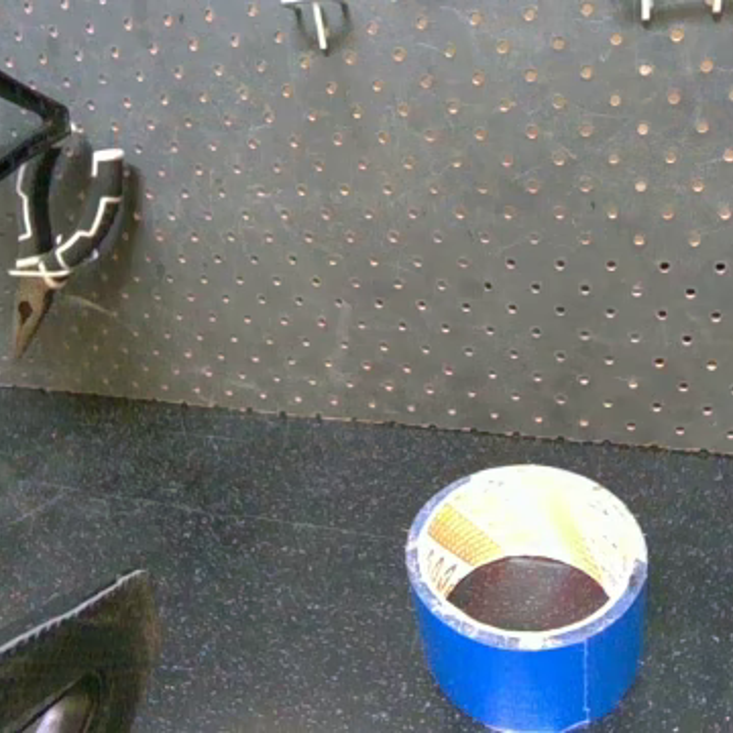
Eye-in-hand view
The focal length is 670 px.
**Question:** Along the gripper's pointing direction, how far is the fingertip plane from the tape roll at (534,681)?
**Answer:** approx. 7.5cm

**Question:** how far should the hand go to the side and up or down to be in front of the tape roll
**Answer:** right by 2.0cm, down by 12.3cm

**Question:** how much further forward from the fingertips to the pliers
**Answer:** approx. 30.7cm

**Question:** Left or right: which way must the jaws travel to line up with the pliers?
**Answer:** left

